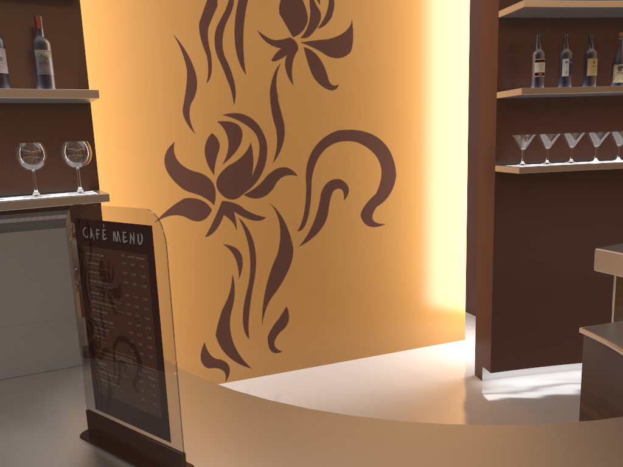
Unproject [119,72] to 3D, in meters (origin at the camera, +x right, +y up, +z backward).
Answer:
(-1.12, 0.94, -3.14)

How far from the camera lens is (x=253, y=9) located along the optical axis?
3335 millimetres

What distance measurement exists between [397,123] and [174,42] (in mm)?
1566

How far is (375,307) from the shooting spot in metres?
3.94

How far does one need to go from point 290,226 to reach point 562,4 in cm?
203

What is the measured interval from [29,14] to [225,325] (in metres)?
2.11

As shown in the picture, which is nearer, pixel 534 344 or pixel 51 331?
pixel 51 331

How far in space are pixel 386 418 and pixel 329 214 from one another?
137 centimetres

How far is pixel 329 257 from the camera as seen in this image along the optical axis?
3760mm

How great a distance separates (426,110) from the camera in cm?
384

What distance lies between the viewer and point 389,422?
965 mm

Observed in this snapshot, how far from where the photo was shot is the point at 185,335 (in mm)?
3505

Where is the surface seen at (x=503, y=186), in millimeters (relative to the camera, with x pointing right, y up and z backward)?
(1148, 282, -3228)

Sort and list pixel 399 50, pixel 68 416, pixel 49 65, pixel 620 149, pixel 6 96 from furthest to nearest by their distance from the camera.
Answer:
pixel 399 50, pixel 620 149, pixel 49 65, pixel 6 96, pixel 68 416

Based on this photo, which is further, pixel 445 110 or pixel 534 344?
pixel 445 110

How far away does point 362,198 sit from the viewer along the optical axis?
3776 millimetres

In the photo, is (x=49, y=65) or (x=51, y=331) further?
(x=49, y=65)

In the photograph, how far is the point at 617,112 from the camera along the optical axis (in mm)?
3261

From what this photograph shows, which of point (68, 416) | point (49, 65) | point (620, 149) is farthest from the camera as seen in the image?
point (620, 149)

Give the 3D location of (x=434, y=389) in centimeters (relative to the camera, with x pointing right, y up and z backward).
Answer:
(79, -100, -345)

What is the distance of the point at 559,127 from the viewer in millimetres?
3228

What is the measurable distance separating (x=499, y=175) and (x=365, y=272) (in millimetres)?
1168

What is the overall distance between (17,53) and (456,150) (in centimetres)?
287
